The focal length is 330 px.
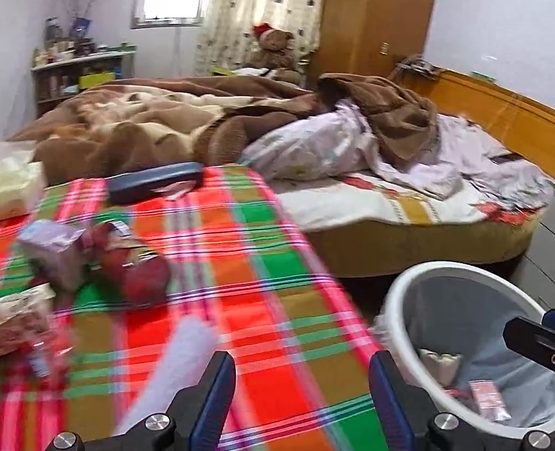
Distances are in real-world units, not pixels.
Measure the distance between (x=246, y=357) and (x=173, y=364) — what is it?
64 mm

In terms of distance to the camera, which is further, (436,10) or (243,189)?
(436,10)

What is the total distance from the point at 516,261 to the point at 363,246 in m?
0.693

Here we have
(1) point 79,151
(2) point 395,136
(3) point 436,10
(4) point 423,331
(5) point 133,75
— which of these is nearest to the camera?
(4) point 423,331

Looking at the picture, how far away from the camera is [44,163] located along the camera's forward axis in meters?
0.505

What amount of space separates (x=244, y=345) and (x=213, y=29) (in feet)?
8.670

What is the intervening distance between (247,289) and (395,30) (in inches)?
88.81

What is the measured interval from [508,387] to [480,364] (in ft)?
0.182

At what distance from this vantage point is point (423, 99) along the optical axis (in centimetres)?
115.0

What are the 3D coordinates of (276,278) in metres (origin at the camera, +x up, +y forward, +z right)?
(-0.052, 0.315, -0.001)

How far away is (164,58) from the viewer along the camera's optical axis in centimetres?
230.8

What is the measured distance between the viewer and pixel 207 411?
79mm

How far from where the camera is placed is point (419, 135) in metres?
1.030

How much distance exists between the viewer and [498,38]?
1.343 m

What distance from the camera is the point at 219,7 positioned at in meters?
2.148

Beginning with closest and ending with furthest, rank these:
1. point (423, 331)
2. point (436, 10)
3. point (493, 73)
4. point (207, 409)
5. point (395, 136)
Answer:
point (207, 409), point (423, 331), point (395, 136), point (493, 73), point (436, 10)

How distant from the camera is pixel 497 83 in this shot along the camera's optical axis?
1.401 meters

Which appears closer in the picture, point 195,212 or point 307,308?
point 307,308

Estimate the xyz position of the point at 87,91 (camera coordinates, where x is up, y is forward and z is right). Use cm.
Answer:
(67.9, 131.6, -92.2)

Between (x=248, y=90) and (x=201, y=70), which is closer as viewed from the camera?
(x=248, y=90)

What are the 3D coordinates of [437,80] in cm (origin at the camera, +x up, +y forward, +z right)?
(95.9, 176.9, 97.5)

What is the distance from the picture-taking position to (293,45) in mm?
2425

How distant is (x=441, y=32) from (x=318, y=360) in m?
2.370
